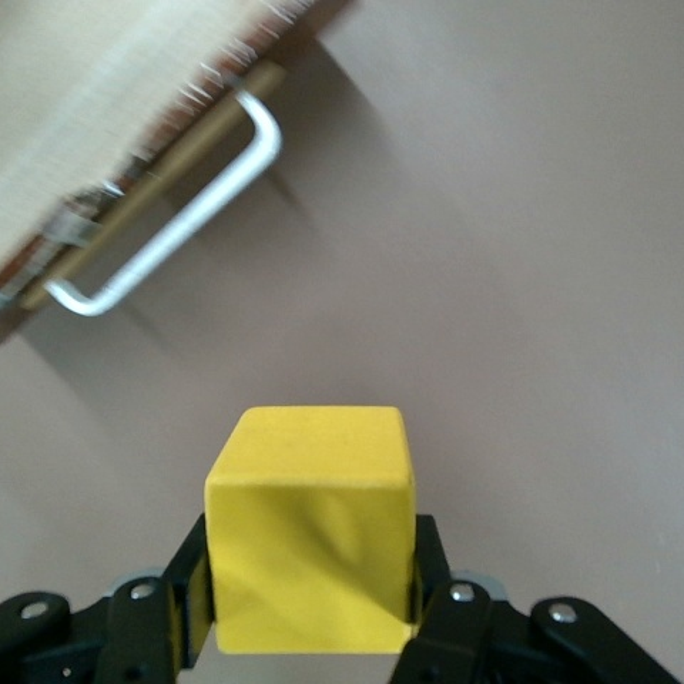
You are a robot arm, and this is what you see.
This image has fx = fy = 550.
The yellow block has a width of 4.9 cm.
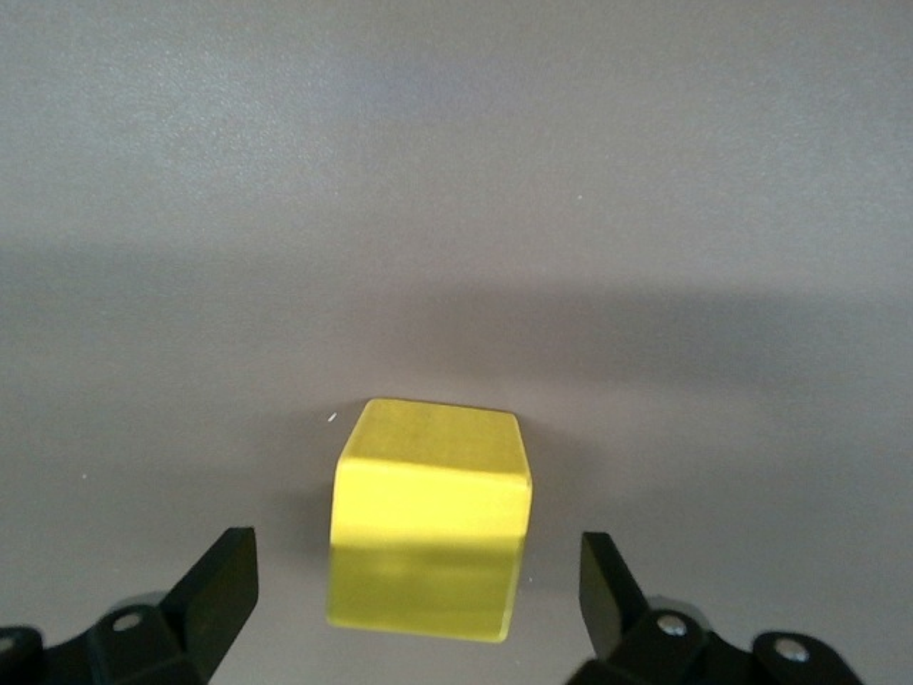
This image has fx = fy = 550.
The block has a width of 4.9 cm.
